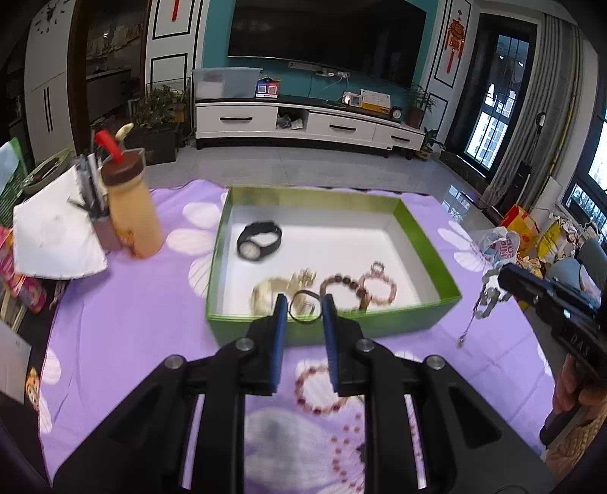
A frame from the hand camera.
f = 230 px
In terms of distance to the camera, between the black watch at x=249, y=249 and the green box at x=414, y=318 the larger belongs to the black watch.
The direct distance between the brown cap at x=114, y=174 and the green box at x=414, y=318 works out to 38.0 centimeters.
A grasp on the black watch at x=249, y=249 requires a jaw opening of about 6.0 centimeters.
